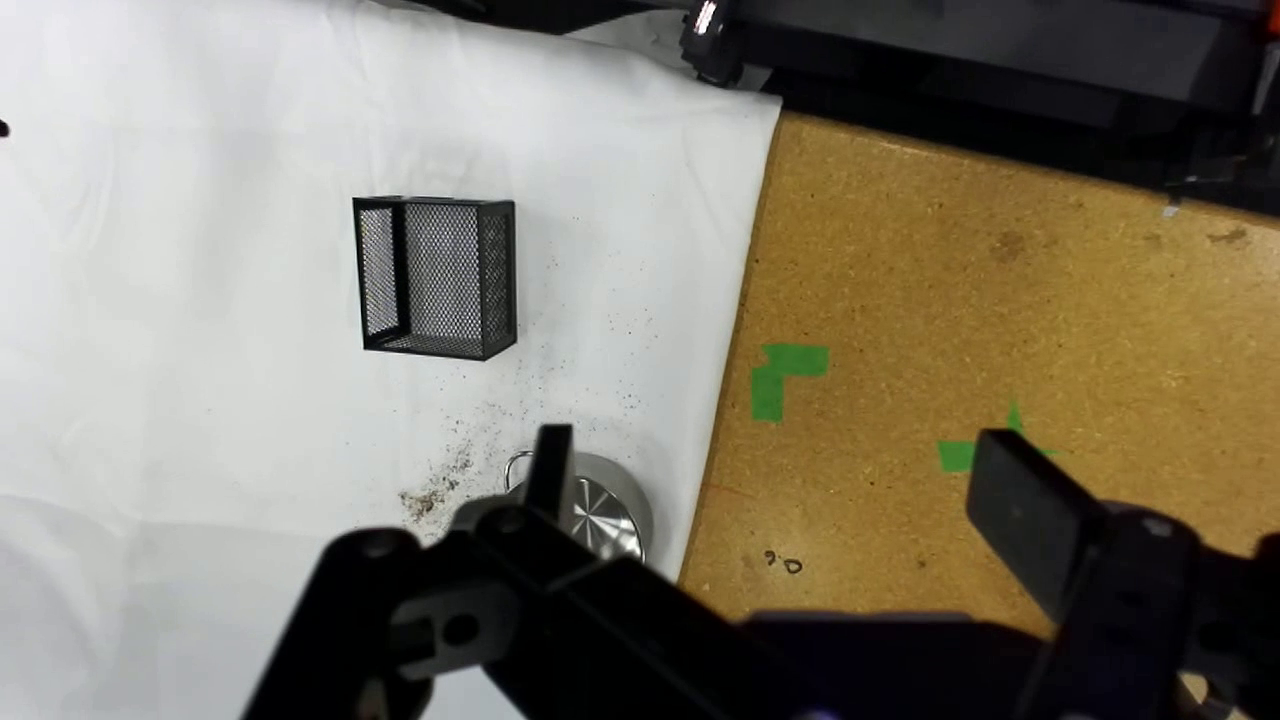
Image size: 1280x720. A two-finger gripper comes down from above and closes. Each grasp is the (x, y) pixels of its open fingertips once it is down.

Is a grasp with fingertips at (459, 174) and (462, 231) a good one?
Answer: Yes

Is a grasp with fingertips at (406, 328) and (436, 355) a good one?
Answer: No

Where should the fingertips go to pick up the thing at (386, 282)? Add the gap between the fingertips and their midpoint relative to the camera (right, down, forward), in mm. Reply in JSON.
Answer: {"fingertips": [[439, 363], [442, 321]], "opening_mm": 36, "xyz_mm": [-160, -17, 588]}

